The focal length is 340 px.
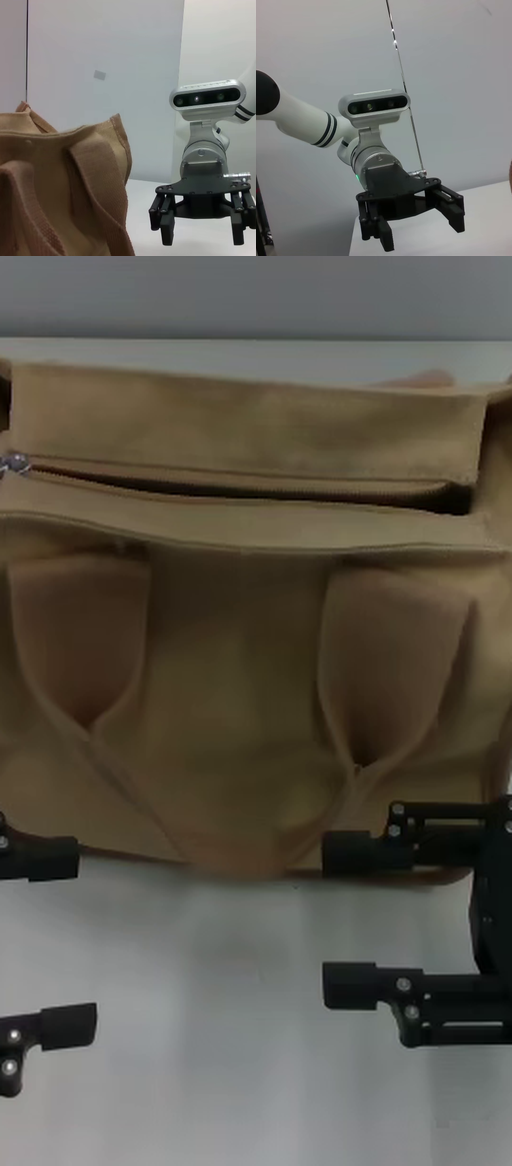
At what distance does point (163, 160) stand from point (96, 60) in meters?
0.303

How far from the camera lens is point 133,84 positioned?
849mm

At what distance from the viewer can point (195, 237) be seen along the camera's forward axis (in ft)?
1.881

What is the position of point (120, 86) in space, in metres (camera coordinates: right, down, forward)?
(-0.020, -0.104, 0.855)

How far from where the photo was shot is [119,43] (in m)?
0.843

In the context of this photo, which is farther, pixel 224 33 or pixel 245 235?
pixel 224 33

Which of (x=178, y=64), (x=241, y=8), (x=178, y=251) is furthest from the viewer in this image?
(x=241, y=8)

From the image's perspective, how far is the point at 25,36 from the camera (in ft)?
2.831

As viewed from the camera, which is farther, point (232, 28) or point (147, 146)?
point (232, 28)

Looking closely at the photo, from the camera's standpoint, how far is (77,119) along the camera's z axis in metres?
0.884

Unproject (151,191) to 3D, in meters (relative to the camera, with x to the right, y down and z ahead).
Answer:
(0.053, 0.147, 0.785)

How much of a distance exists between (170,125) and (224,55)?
1.469 metres

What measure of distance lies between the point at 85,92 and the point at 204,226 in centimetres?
44.6

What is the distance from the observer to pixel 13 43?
0.811 metres

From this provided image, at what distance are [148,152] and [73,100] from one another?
232 mm

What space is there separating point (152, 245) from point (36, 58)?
56.6 centimetres

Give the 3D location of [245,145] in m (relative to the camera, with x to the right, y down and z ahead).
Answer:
(0.789, 0.117, 2.286)

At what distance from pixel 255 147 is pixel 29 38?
1820 mm

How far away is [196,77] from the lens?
2.197 m

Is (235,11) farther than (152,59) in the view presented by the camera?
Yes

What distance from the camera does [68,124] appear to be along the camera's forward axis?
889 millimetres

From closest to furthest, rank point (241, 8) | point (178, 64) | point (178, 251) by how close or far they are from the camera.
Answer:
1. point (178, 251)
2. point (178, 64)
3. point (241, 8)

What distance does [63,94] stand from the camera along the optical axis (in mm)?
882
